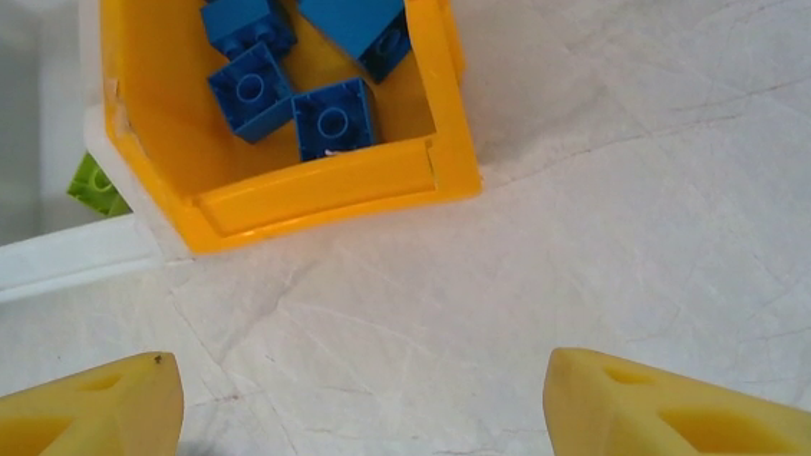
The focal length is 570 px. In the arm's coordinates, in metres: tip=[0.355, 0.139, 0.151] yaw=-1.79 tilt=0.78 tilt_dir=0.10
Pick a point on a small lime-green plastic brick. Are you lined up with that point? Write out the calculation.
Small lime-green plastic brick: pixel (92, 188)
Going straight down, the gripper lands at: (466, 346)
Offset right in the picture: about -0.178 m
Offset up in the picture: about 0.076 m
Picture right, in the arm's axes = (cos(yaw), sin(yaw)) = (cos(-1.79), sin(-1.79)) = (-0.217, -0.976)
Picture up, in the arm's axes = (-sin(yaw), cos(yaw)) = (0.976, -0.217)
Move = offset right * picture right + offset up * picture up = -0.178 * (-0.217, -0.976) + 0.076 * (0.976, -0.217) = (0.113, 0.157) m
Goal = tip + move = (0.355, 0.139) + (0.113, 0.157) = (0.468, 0.296) m
Distance to move = sqrt(0.113^2 + 0.157^2) = 0.193 m
Lined up (within 0.02 m)? 0.193 >= 0.02, so no
